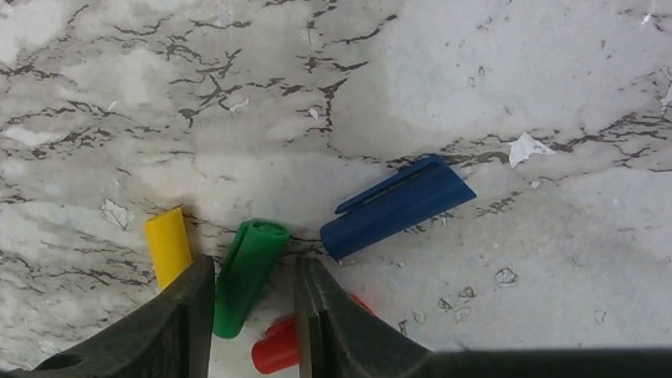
[request] Which is it in the photo: is the red cap at (277, 343) to the left or to the right of the blue cap at (398, 205)?
[reply] Left
[request] in this photo, which way does the yellow cap at (169, 248) have to slide to end up at the red cap at (277, 343): right or left?
[reply] Right
[request] The green cap at (251, 271) won't move. To reach it, does the red cap at (277, 343) go up or down in the image?
[reply] Up
[request] The green cap at (251, 271): which way does the blue cap at (398, 205) have to move to get there, right or left?
[reply] Left
[request] The red cap at (277, 343) remains still. In the picture, must the blue cap at (398, 205) travel down or up to get to it?
[reply] Down
[request] Take the red cap at (277, 343) as the reference point: in the frame, is the yellow cap at (169, 248) up or down from it?
[reply] Up
